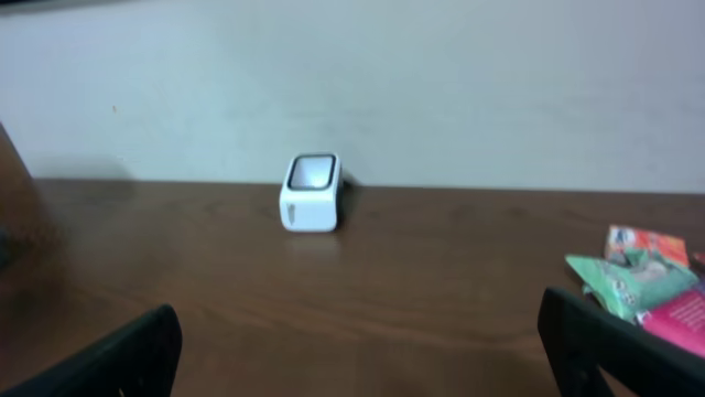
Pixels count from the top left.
Euclidean distance to the teal packet from fingertips (cm):
37.8
